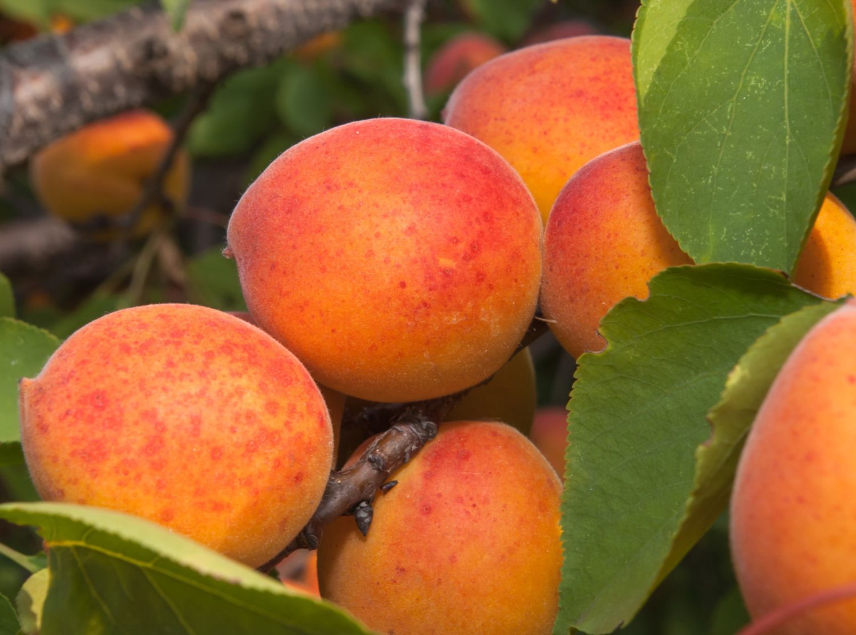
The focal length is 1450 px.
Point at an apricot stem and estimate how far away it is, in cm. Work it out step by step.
Location: (382, 458)
Edges: (261, 571), (538, 314)
Span in the image = sqrt((538 - 261)^2 + (571 - 314)^2) = 378 px
Actual span ≈ 6.6 cm
Distance from the camera = focal length * actual span / span in the image = 1450 * 6.6 / 378 = 25.3 cm
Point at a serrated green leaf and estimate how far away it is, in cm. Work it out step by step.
Location: (738, 421)
Edges: (666, 570), (802, 308)
Span in the image = sqrt((802 - 666)^2 + (570 - 308)^2) = 295 px
Actual span ≈ 4.2 cm
Distance from the camera = focal length * actual span / span in the image = 1450 * 4.2 / 295 = 20.6 cm
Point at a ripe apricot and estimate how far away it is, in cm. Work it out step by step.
Location: (182, 428)
Edges: (23, 381), (328, 472)
Span in the image = sqrt((328 - 23)^2 + (472 - 381)^2) = 318 px
Actual span ≈ 4.8 cm
Distance from the camera = focal length * actual span / span in the image = 1450 * 4.8 / 318 = 21.9 cm
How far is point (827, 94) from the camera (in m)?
0.23
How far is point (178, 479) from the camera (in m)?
0.22
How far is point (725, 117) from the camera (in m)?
0.24
